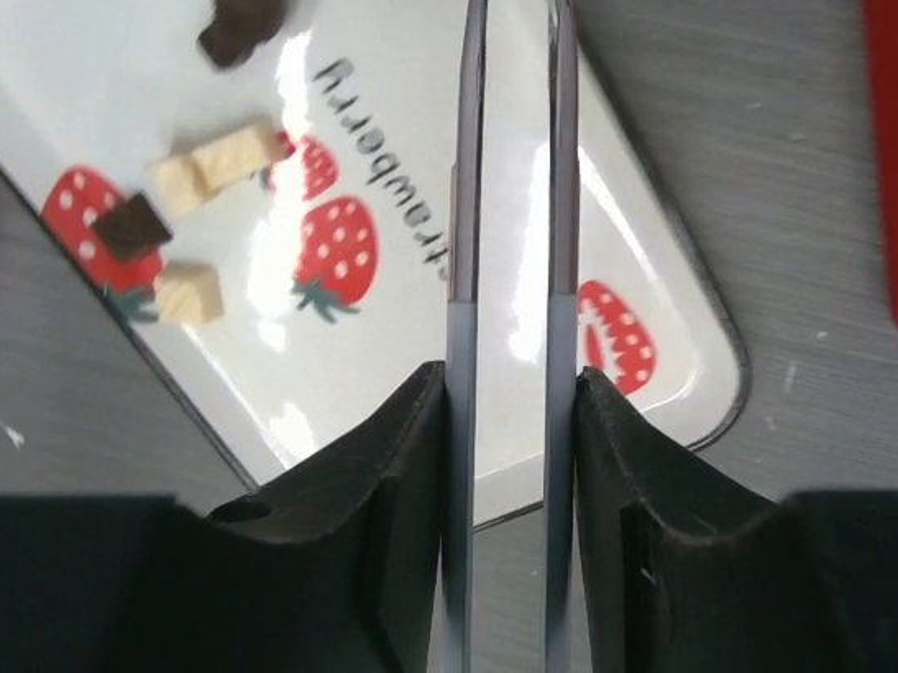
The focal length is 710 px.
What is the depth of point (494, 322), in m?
0.336
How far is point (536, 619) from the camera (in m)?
0.411
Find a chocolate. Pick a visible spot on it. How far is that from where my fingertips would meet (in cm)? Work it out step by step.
Where the fingertips would meet: at (507, 374), depth ~ 14.9 cm
Chocolate: at (132, 228), depth ~ 32.8 cm
Ahead = object depth - fingertip depth = 32.8 - 14.9 = 17.9 cm
Right of the fingertips ~ -17.8 cm
Down from the fingertips ~ -4.6 cm
Straight-line distance = sqrt(ahead**2 + right**2 + down**2) = sqrt(17.9**2 + (-17.8)**2 + (-4.6)**2) = 25.7 cm
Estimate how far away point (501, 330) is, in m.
0.337
